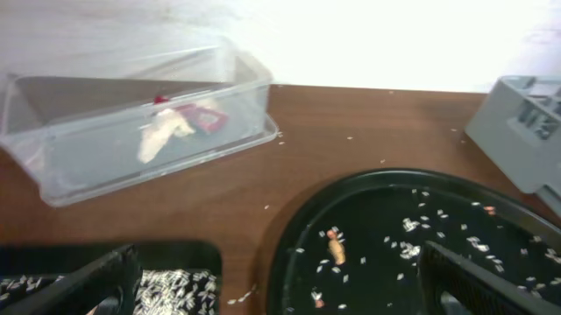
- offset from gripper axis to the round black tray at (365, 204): 4 in right; 5 in down
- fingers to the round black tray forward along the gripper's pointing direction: 9 in
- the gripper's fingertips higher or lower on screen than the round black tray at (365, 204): lower
